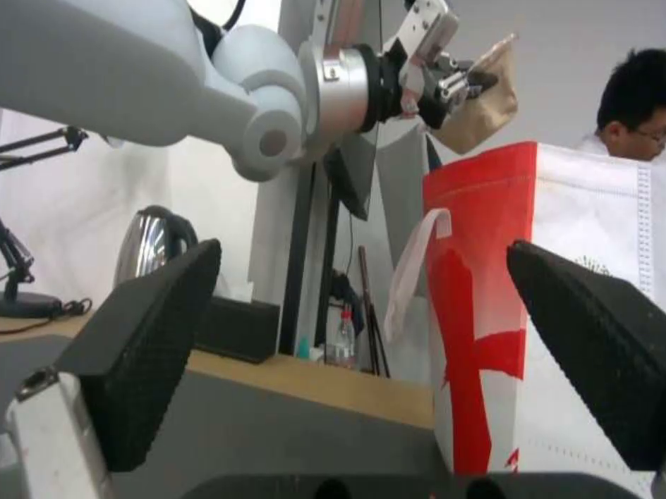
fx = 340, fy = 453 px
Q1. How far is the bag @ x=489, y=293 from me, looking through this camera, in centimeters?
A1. 31 cm

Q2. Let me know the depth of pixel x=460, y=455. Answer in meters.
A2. 0.33 m

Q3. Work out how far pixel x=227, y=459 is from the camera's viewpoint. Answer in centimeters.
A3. 39 cm

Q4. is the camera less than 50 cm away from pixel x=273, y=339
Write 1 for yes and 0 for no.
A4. 0

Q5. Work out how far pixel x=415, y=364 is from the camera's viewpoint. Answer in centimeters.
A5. 294 cm

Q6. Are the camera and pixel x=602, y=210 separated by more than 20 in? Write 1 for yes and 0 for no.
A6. 0

